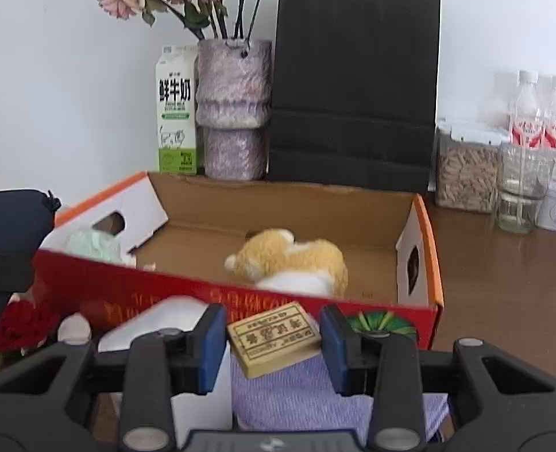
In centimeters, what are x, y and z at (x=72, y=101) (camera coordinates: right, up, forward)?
(-49.4, 29.5, 91.2)

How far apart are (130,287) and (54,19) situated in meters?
0.90

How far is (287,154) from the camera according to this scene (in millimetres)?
668

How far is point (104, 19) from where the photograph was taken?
0.81 metres

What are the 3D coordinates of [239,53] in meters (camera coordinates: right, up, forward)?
(-0.059, 0.269, 0.628)

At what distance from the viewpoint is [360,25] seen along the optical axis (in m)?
0.57

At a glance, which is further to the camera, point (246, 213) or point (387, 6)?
point (387, 6)

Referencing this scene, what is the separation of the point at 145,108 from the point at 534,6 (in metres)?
0.78

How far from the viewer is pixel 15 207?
21.1cm

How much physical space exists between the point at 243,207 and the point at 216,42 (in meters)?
0.30

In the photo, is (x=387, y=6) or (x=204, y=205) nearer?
(x=204, y=205)

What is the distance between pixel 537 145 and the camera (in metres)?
0.58

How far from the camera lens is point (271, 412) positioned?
225 millimetres

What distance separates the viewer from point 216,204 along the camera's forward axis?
0.50 metres

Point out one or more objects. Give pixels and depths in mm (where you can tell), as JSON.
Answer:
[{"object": "tan block", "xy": [274, 339], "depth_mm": 138}, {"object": "box", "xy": [423, 252]}]

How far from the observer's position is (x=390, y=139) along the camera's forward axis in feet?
2.00

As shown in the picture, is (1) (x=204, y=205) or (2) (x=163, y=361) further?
(1) (x=204, y=205)

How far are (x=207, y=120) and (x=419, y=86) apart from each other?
34.1 centimetres
